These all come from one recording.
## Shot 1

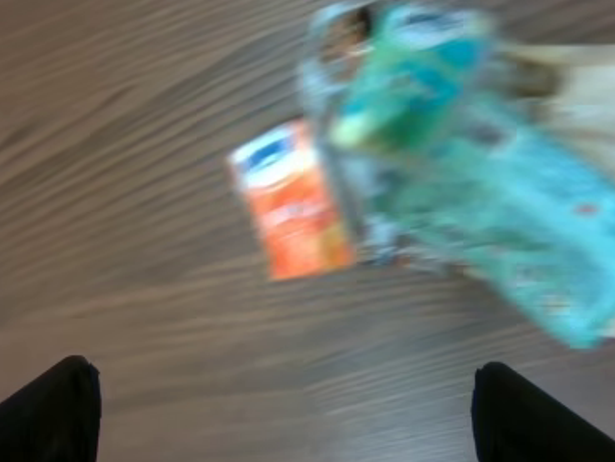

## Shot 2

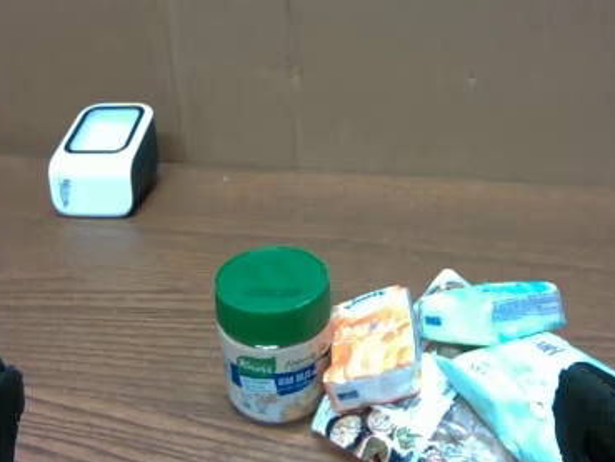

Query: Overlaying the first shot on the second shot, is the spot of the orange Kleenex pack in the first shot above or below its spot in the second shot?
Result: above
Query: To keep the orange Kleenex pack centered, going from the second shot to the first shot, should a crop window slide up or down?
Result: up
